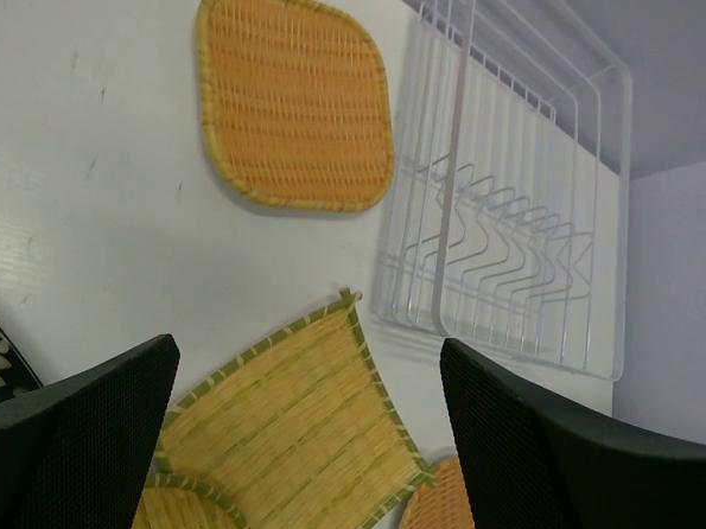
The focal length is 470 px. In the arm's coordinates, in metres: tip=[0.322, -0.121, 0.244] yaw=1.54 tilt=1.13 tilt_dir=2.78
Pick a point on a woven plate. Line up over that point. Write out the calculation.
Woven plate: pixel (298, 125)
Where the gripper would land: (138, 347)
Gap right in the picture ≈ 0.125 m
Gap up in the picture ≈ 0.205 m
Picture right, in the arm's axes = (cos(yaw), sin(yaw)) = (cos(1.54), sin(1.54)) = (0.031, 1.000)
Picture up, in the arm's axes = (-sin(yaw), cos(yaw)) = (-1.000, 0.031)
Move = gap right · picture right + gap up · picture up = 0.125 · (0.031, 1.000) + 0.205 · (-1.000, 0.031) = (-0.201, 0.131) m
Target = tip + move = (0.322, -0.121) + (-0.201, 0.131) = (0.121, 0.010) m
Length of the move = √((-0.201)² + 0.131²) = 0.240 m
Lined up before moving (within 0.02 m)? 0.240 ≥ 0.02, so no
